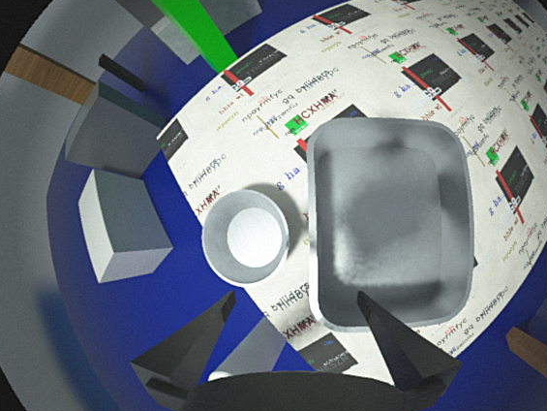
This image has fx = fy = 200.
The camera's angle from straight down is 18°.
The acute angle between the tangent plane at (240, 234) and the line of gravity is 90°.
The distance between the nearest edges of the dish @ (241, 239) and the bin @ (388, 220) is 2.6 centimetres.
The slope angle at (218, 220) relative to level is 65°.
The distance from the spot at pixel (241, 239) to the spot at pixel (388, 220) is 19.2 centimetres.
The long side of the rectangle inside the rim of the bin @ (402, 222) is 19.8 centimetres.
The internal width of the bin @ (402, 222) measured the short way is 16.0 centimetres.
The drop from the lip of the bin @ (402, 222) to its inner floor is 6.4 centimetres.
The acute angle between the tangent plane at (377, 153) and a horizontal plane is 0°.
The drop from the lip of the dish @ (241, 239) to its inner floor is 3.6 centimetres.
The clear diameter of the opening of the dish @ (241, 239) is 11.0 centimetres.
